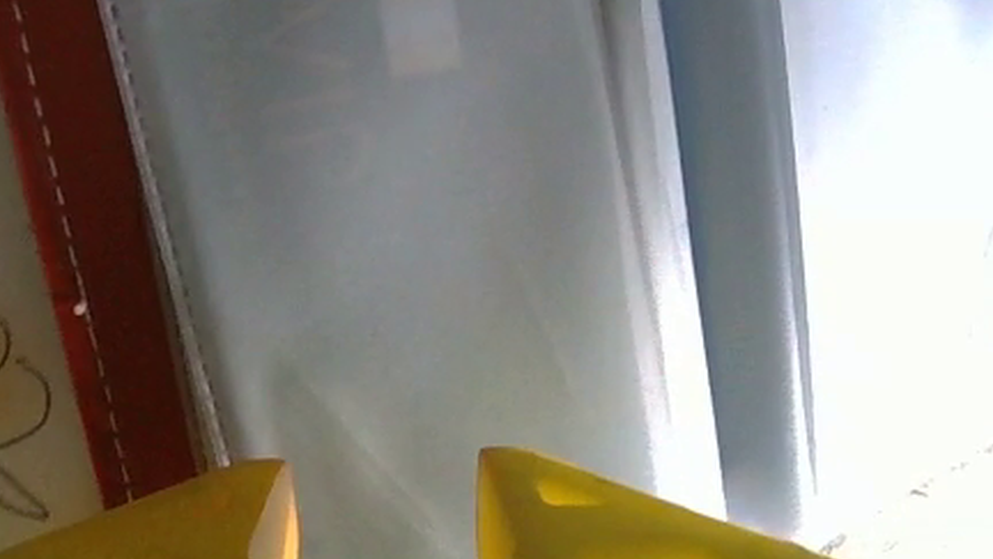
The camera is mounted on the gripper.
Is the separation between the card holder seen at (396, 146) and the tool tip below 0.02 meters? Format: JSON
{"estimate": false}

